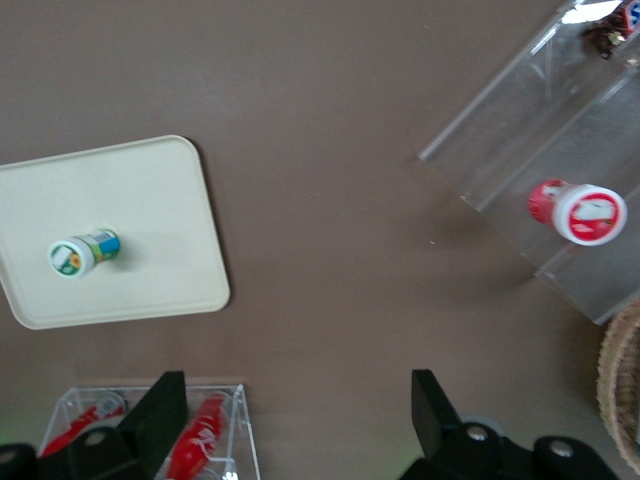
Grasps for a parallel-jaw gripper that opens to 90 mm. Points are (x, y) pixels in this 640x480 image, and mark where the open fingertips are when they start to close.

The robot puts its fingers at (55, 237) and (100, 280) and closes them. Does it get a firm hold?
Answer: Yes

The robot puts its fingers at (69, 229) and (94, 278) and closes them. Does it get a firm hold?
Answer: Yes

